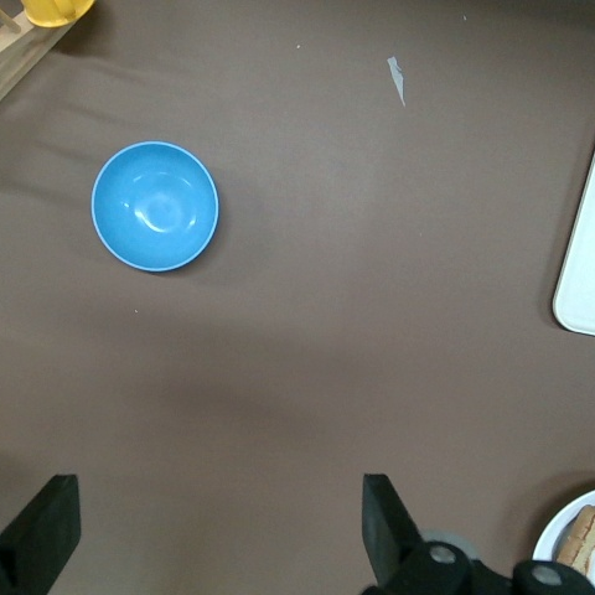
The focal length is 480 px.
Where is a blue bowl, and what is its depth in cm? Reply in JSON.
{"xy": [154, 192], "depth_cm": 53.5}
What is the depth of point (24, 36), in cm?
48.1
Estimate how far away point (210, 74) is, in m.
0.533
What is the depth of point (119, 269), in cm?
56.4
